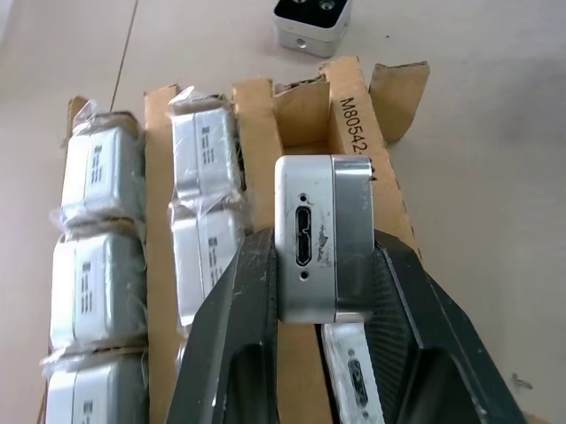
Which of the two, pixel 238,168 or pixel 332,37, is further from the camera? Pixel 332,37
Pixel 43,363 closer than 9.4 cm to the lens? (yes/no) No
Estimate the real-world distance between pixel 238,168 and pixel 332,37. Around 11.7 cm
